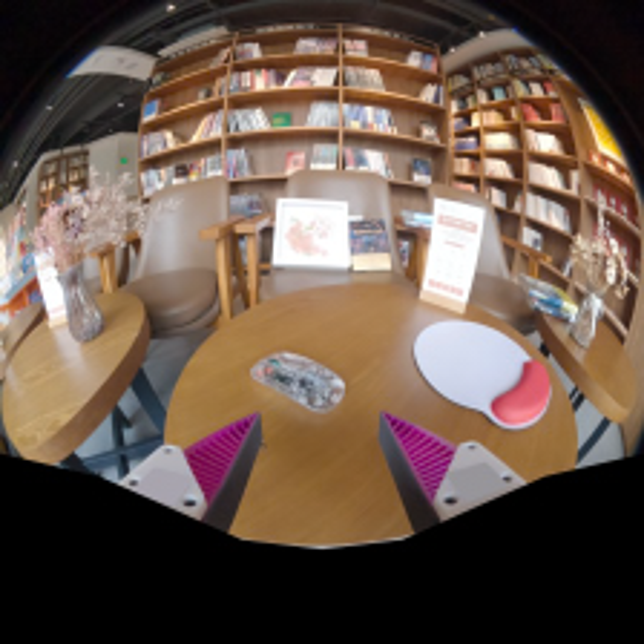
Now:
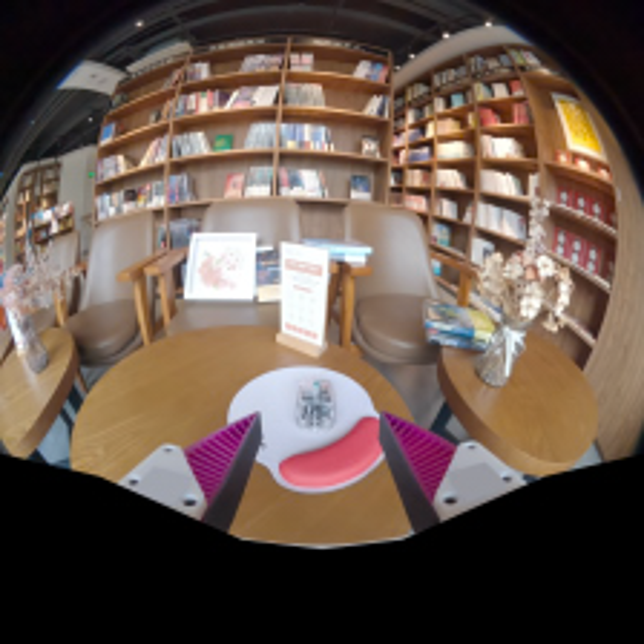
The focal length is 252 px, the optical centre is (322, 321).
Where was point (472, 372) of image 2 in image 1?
[567, 334]
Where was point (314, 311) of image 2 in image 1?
[464, 268]
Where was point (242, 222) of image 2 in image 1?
[329, 191]
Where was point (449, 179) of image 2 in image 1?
[498, 169]
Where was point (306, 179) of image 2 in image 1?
[371, 159]
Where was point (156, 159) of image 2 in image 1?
[211, 134]
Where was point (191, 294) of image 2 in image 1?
[279, 260]
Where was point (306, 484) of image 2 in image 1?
[518, 416]
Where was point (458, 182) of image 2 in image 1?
[507, 172]
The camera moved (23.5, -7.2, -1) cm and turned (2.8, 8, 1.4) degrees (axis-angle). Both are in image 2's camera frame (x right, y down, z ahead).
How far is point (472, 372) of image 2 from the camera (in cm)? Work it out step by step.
Same point in image 1: (567, 334)
Lens distortion: too large to triangulate
Depth: about 49.0 cm
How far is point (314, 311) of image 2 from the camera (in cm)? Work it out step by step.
Same point in image 1: (464, 268)
Lens distortion: too large to triangulate
Depth: about 49.3 cm
